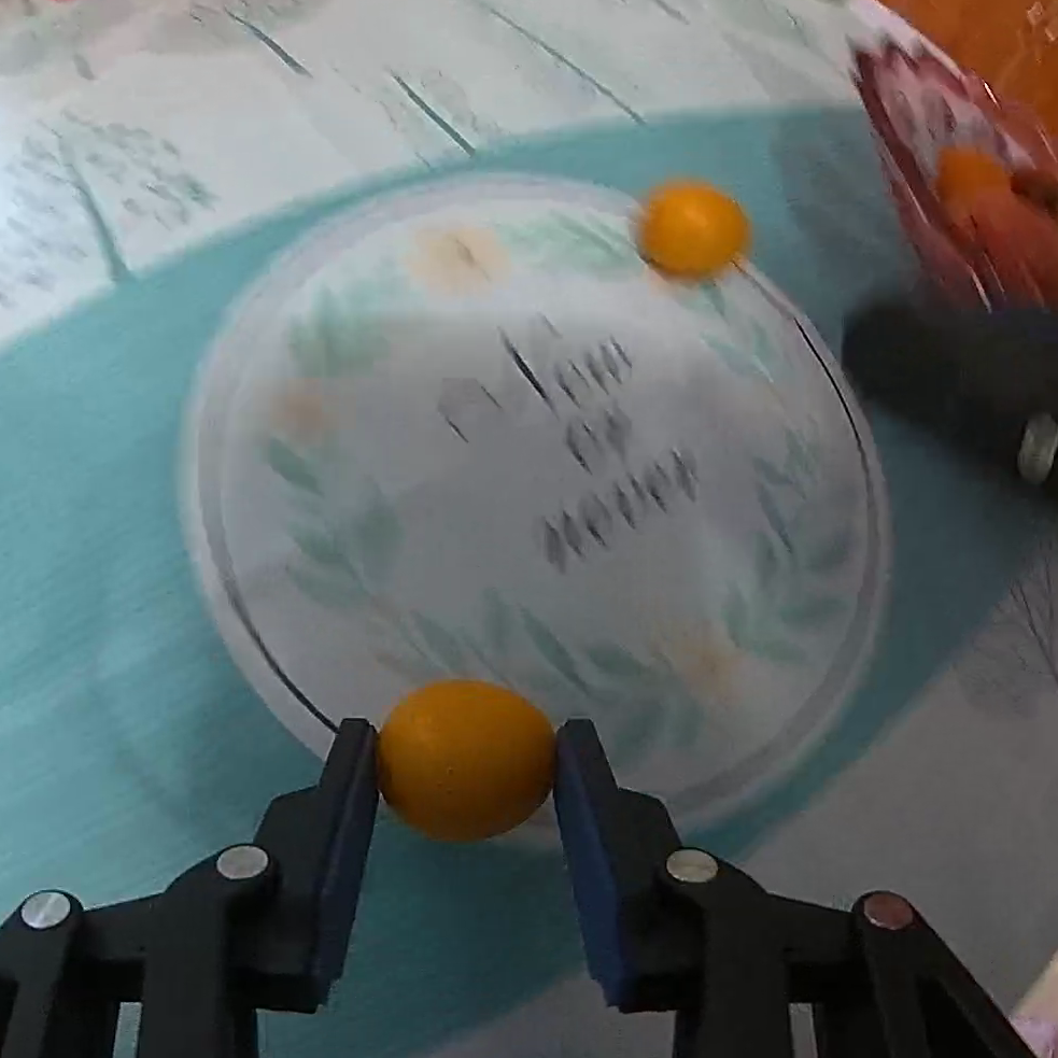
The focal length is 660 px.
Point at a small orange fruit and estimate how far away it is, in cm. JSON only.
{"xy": [465, 759], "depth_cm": 10.8}
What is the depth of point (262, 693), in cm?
14.6
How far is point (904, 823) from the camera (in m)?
0.148
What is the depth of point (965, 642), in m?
0.165
